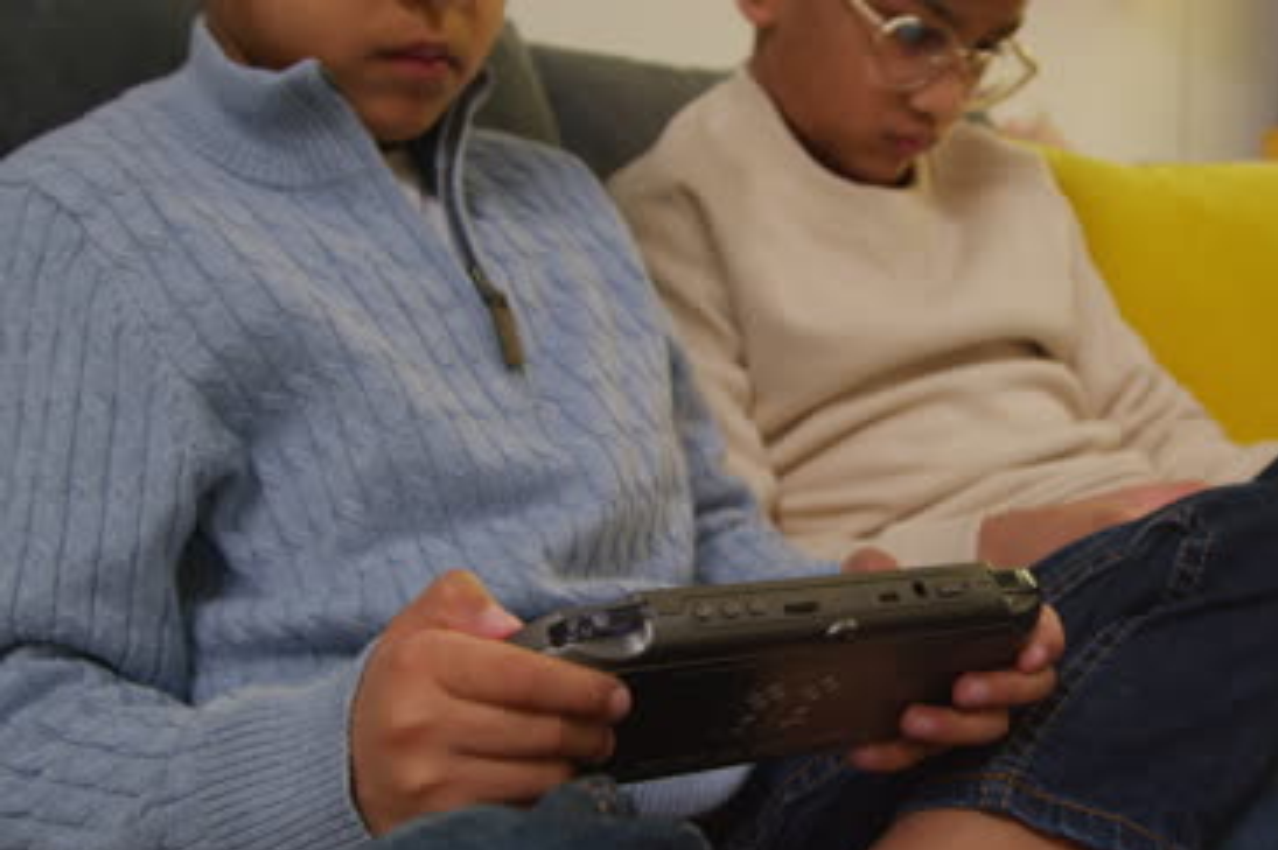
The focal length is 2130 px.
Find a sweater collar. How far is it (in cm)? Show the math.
Pixel: (278, 117)
Edge pixels: (176, 96), (463, 131)
Apparent size = √((463 − 176)² + (131 − 96)²) = 289 px
Actual size ≈ 12.8 cm
Distance from the camera = focal length × actual size / apparent size = 2130 × 12.8 / 289 = 94.3 cm
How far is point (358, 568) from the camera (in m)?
0.906
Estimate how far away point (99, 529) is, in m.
0.838
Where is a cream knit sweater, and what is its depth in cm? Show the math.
Pixel: (901, 334)
Edge pixels: (614, 180), (1230, 480)
Apparent size = √((1230 − 614)² + (480 − 180)²) = 685 px
Actual size ≈ 39.6 cm
Distance from the camera = focal length × actual size / apparent size = 2130 × 39.6 / 685 = 123.1 cm
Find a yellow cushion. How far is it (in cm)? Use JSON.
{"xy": [1262, 281], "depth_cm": 148.7}
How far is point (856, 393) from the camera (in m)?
1.226
